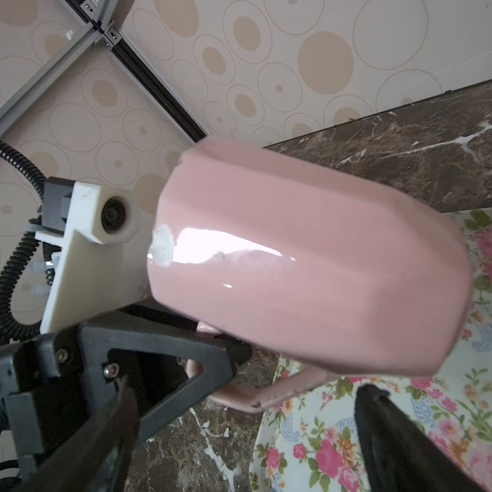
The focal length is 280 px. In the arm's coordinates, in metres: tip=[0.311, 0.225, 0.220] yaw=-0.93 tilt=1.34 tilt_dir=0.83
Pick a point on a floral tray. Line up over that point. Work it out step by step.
Floral tray: pixel (474, 407)
Where the gripper would land: (417, 487)
Gap right in the picture: about 0.058 m
Gap up in the picture: about 0.040 m
Picture right, in the arm's axes = (cos(yaw), sin(yaw)) = (cos(-0.93), sin(-0.93)) = (0.598, -0.802)
Picture up, in the arm's axes = (-sin(yaw), cos(yaw)) = (0.802, 0.598)
Move = gap right * picture right + gap up * picture up = 0.058 * (0.598, -0.802) + 0.040 * (0.802, 0.598) = (0.067, -0.023) m
Target = tip + move = (0.311, 0.225) + (0.067, -0.023) = (0.378, 0.202) m
Distance to move = sqrt(0.067^2 + (-0.023)^2) = 0.071 m
Lined up before moving (within 0.02 m)? 0.071 >= 0.02, so no
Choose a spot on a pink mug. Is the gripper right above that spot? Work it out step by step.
Pink mug: pixel (293, 253)
Where the gripper would land: (417, 487)
Gap right in the picture: about 0.036 m, ignoring height (the point only appears left of the landing spot because of the viewpoint)
Gap up in the picture: about 0.027 m
Picture right, in the arm's axes = (cos(yaw), sin(yaw)) = (cos(-0.93), sin(-0.93)) = (0.598, -0.802)
Picture up, in the arm's axes = (-sin(yaw), cos(yaw)) = (0.802, 0.598)
Move = gap right * picture right + gap up * picture up = 0.036 * (0.598, -0.802) + 0.027 * (0.802, 0.598) = (0.043, -0.013) m
Target = tip + move = (0.311, 0.225) + (0.043, -0.013) = (0.354, 0.212) m
Distance to move = sqrt(0.043^2 + (-0.013)^2) = 0.045 m
Lined up (within 0.02 m)? 0.045 >= 0.02, so no
